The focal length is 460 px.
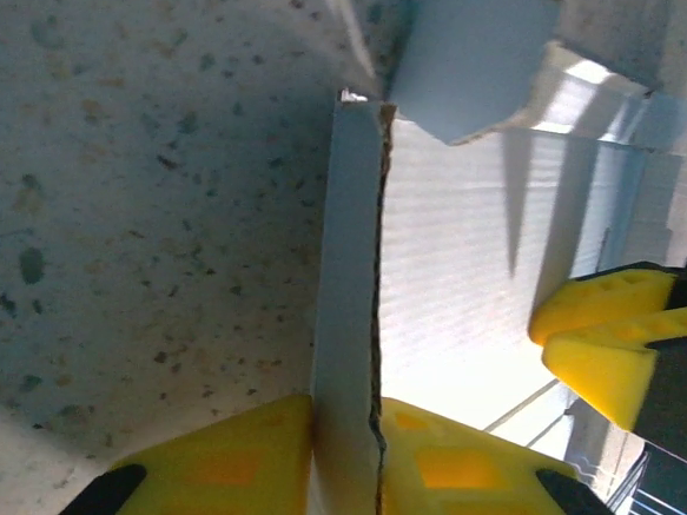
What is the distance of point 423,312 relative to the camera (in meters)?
0.149

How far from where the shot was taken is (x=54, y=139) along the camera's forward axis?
0.066m

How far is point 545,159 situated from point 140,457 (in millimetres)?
171

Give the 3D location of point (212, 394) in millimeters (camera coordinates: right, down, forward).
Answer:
(-28, 30, 99)

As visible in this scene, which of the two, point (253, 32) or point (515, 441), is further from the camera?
point (515, 441)

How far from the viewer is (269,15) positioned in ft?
0.277

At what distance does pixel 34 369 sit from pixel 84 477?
25 mm

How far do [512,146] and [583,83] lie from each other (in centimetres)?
5.7

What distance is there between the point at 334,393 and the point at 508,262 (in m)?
0.121

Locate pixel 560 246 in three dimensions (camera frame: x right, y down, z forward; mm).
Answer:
(101, -5, 215)

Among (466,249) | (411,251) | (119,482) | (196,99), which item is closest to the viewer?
(119,482)

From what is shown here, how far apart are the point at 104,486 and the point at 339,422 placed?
0.122 ft

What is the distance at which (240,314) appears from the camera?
99mm

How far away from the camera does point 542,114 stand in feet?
0.552

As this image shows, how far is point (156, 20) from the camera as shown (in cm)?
7.1

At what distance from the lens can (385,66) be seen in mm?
108

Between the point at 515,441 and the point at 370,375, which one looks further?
the point at 515,441

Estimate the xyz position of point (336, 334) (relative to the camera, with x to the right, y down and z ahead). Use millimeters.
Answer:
(-1, 14, 84)

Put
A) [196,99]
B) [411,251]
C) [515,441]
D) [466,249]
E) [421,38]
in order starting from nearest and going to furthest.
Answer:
[196,99] < [421,38] < [411,251] < [466,249] < [515,441]

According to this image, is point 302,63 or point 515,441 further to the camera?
point 515,441

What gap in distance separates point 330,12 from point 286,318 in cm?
6.7

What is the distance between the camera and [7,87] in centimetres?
6.1

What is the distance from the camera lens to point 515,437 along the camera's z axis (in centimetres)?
24.2
